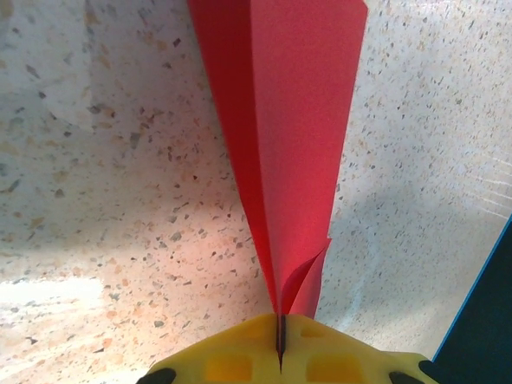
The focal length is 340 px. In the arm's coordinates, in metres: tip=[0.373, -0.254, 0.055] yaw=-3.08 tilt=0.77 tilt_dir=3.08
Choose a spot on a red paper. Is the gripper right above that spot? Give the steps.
Red paper: at (280, 58)
Spot straight below the gripper: (196, 256)
Gap right in the image ~ 0.035 m
Gap up in the image ~ 0.062 m
Image right, in the arm's axes = (cos(yaw), sin(yaw)) = (cos(-3.08), sin(-3.08)) = (-0.998, -0.062)
Image up, in the arm's axes = (-sin(yaw), cos(yaw)) = (0.062, -0.998)
Move = gap right * image right + gap up * image up = 0.035 * (-0.998, -0.062) + 0.062 * (0.062, -0.998) = (-0.031, -0.064) m
Goal = tip + move = (0.373, -0.254) + (-0.031, -0.064) = (0.342, -0.318) m
Length of the move = sqrt((-0.031)**2 + (-0.064)**2) = 0.071 m
Lined up (within 0.02 m)? 0.071 >= 0.02, so no
